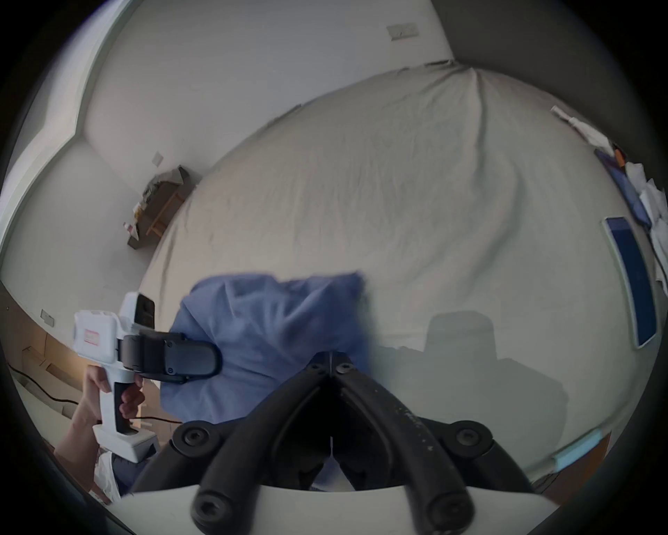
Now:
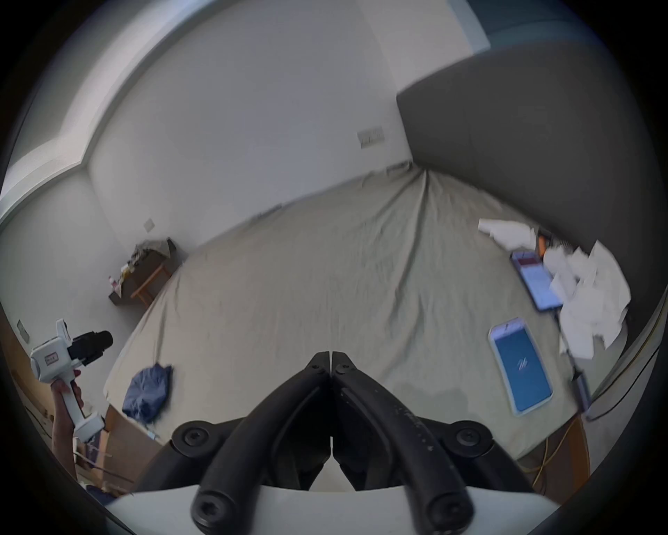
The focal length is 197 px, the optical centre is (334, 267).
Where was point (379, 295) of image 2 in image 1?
[449, 153]
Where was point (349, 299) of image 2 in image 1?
[404, 158]
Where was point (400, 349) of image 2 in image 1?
[503, 221]
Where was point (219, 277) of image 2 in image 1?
[229, 180]
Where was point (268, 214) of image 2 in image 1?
[286, 116]
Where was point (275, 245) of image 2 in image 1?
[294, 133]
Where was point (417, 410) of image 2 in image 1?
[544, 334]
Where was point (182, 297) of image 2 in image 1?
[192, 213]
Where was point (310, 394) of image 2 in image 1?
on the gripper
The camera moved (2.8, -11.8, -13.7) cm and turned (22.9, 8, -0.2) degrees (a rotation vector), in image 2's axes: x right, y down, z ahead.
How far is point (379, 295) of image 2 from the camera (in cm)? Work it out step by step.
Same point in image 1: (449, 153)
Lens distortion: too large to triangulate
Depth by eye ≈ 41.4 cm
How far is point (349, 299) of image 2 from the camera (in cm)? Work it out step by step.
Same point in image 1: (404, 158)
Lens distortion: too large to triangulate
Depth by eye ≈ 43.9 cm
